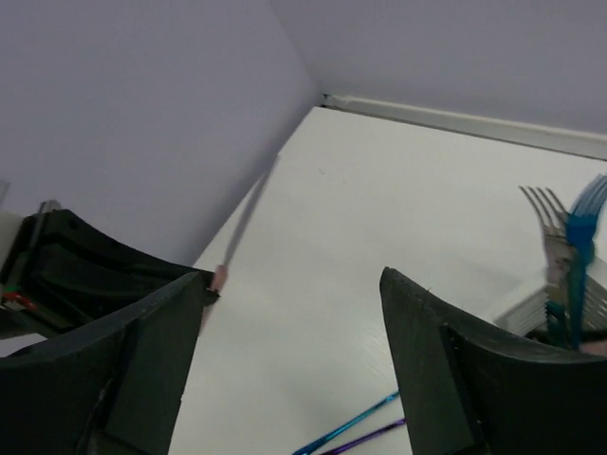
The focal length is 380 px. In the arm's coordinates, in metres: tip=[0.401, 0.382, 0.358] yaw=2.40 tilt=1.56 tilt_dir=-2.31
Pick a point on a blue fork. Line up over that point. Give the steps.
Blue fork: pixel (582, 220)
Spot straight below the gripper: (450, 428)
Gap right in the picture ≈ 0.142 m
Gap up in the picture ≈ 0.079 m
Picture right, in the arm's axes = (cos(yaw), sin(yaw)) = (cos(2.40), sin(2.40)) = (-0.737, 0.675)
Picture up, in the arm's axes = (-sin(yaw), cos(yaw)) = (-0.675, -0.737)
Move = gap right × picture right + gap up × picture up = 0.142 × (-0.737, 0.675) + 0.079 × (-0.675, -0.737) = (-0.158, 0.038) m
New position = tip + move = (0.401, 0.382) + (-0.158, 0.038) = (0.243, 0.420) m
Length of the move = √((-0.158)² + 0.038²) = 0.163 m
Lined up to begin with (within 0.02 m)? 0.163 ≥ 0.02, so no
